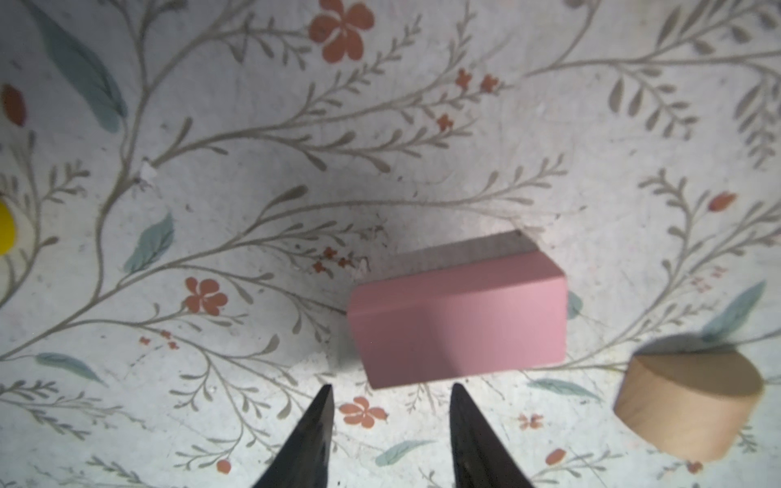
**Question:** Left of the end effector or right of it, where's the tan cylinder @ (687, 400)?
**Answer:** right

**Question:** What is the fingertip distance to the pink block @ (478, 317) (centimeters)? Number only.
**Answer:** 4.4

